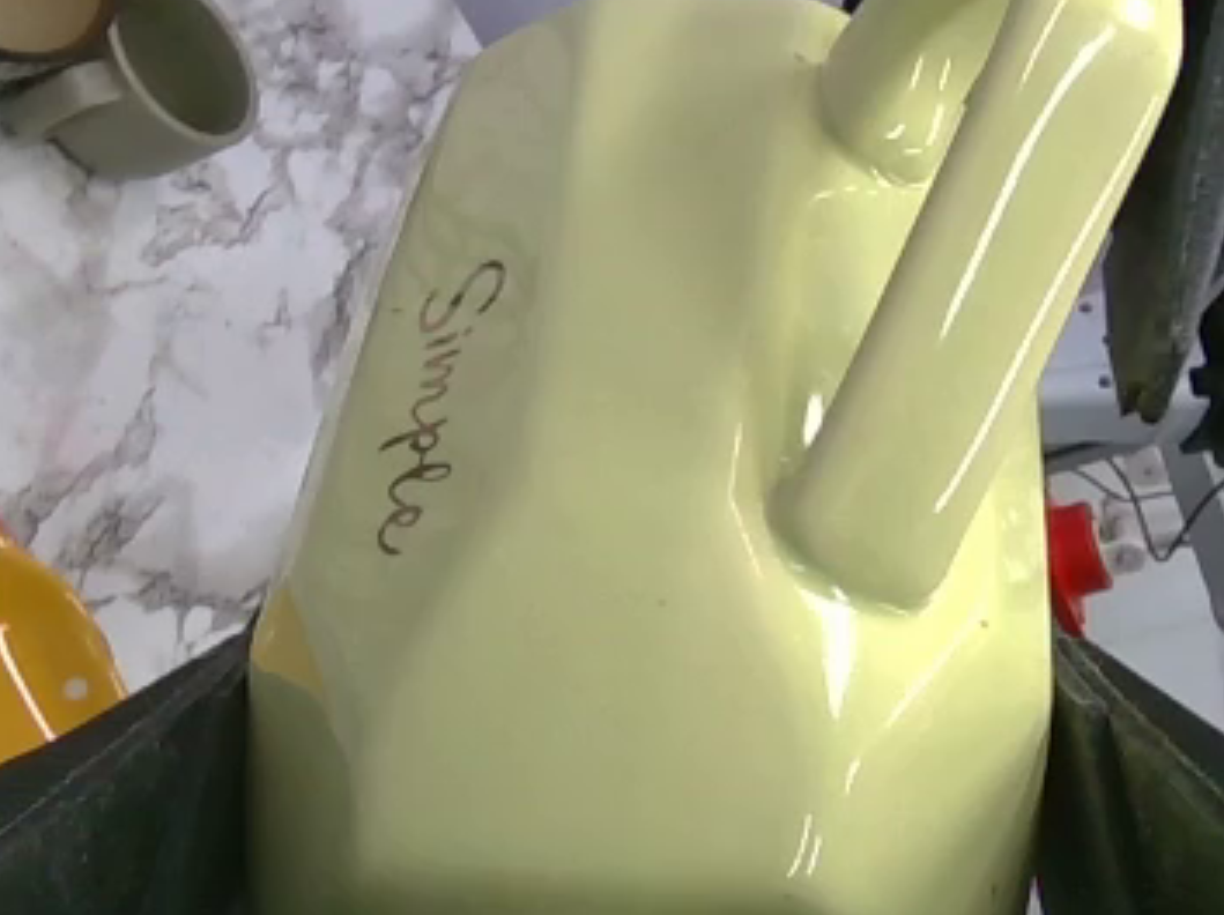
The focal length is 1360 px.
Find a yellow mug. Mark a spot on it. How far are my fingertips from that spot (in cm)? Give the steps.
Where the fingertips would meet: pixel (660, 667), depth ~ 14.9 cm
Yellow mug: pixel (653, 677), depth ~ 10.9 cm
Ahead = object depth - fingertip depth = 10.9 - 14.9 = -4.0 cm
Right of the fingertips ~ 0.1 cm
Down from the fingertips ~ -0.4 cm
Total distance = sqrt(ahead**2 + right**2 + down**2) = sqrt((-4.0)**2 + 0.1**2 + (-0.4)**2) = 4.0 cm
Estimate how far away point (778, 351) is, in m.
0.12
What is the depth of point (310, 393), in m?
0.57
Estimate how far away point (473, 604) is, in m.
0.11
